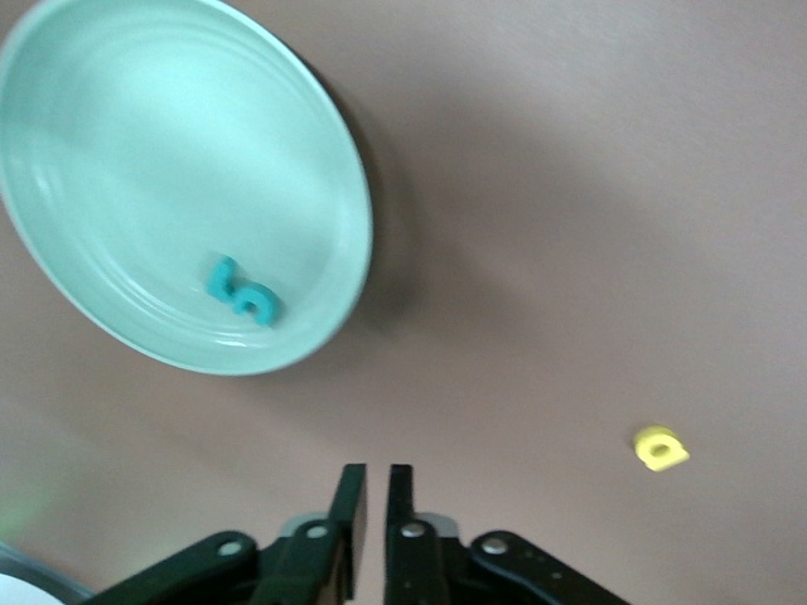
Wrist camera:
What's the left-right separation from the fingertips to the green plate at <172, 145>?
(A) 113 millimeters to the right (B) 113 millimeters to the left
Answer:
B
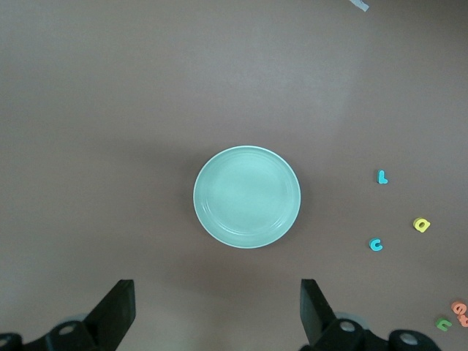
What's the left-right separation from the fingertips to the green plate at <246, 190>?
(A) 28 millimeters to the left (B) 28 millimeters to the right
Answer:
B
